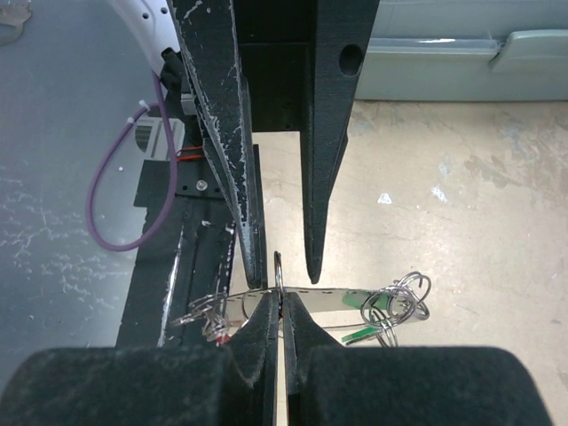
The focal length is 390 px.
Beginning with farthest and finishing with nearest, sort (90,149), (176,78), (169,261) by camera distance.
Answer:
(90,149) → (169,261) → (176,78)

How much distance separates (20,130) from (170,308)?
0.33m

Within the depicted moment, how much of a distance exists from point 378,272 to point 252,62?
0.34 meters

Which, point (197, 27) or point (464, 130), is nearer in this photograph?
point (197, 27)

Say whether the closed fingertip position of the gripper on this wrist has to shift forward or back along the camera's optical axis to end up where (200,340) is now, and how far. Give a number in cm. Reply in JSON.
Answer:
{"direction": "forward", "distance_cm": 26.5}

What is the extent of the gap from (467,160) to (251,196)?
1.479ft

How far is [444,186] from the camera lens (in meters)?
0.49

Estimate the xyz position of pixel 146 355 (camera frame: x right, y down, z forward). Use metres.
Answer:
(-0.012, 0.013, 0.034)

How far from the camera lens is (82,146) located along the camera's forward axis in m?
0.50

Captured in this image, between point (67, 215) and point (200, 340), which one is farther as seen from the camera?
point (67, 215)

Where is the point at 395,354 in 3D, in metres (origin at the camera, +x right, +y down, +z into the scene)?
(0.010, 0.013, 0.035)

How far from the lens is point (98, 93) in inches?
21.15

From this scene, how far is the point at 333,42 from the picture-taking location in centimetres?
12.2

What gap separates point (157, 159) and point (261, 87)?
0.36 metres

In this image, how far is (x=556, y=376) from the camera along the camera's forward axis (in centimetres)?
40.1

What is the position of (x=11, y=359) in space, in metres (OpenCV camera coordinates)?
(-0.288, 0.155, 0.402)

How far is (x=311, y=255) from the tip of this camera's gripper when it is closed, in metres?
0.02

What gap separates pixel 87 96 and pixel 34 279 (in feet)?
0.84

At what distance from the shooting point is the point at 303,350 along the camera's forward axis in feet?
0.27

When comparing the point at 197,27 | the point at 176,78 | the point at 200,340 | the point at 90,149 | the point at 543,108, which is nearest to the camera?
the point at 197,27

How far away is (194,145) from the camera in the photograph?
0.50m

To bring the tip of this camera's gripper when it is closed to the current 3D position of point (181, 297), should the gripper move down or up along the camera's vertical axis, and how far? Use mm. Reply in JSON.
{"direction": "down", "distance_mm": 66}

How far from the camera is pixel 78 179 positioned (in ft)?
1.59

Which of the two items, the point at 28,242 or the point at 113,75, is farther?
the point at 113,75

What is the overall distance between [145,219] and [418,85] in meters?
0.38

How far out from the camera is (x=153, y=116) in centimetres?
52.0

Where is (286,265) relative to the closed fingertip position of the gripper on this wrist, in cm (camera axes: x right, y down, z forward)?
(0.3, 3.3, 30.1)
